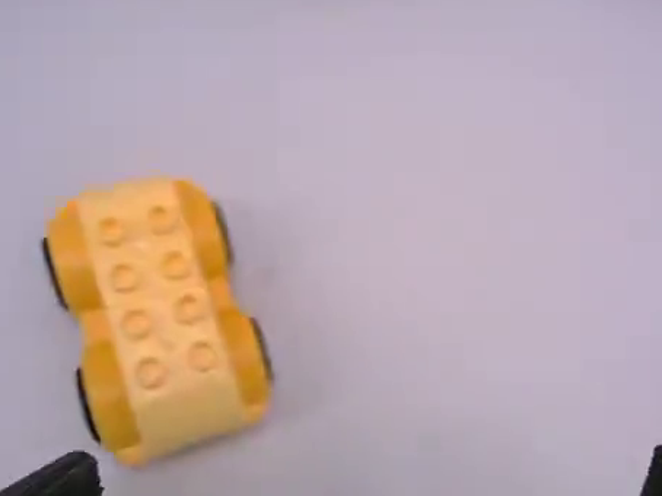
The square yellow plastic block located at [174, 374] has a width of 5.0 centimetres.
